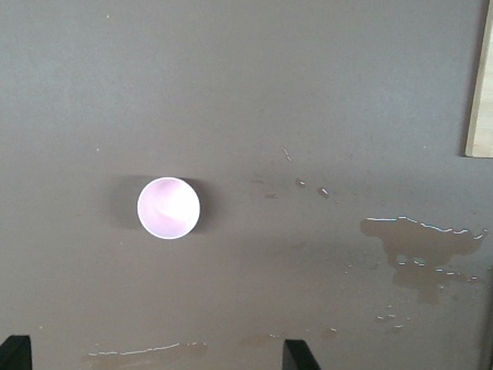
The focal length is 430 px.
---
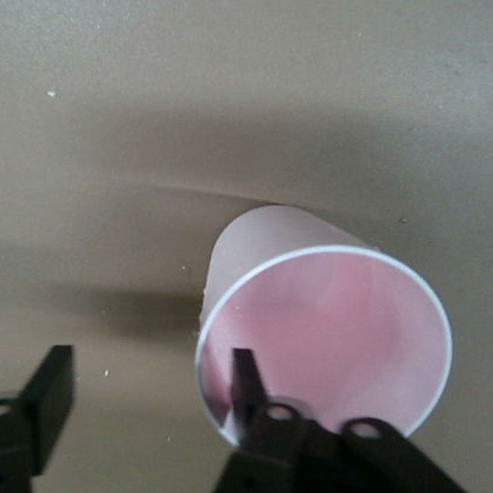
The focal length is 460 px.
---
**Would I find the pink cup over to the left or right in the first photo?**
left

